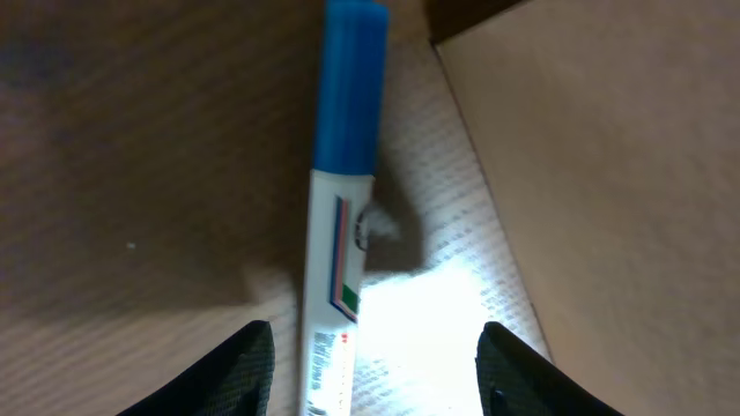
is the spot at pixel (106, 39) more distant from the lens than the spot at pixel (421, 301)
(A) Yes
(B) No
B
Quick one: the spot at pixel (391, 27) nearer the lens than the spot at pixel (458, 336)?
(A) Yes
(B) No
A
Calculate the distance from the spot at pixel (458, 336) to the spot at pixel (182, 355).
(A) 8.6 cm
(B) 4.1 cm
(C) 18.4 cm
A
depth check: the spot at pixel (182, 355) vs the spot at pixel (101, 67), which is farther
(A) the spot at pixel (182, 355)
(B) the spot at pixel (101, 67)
A
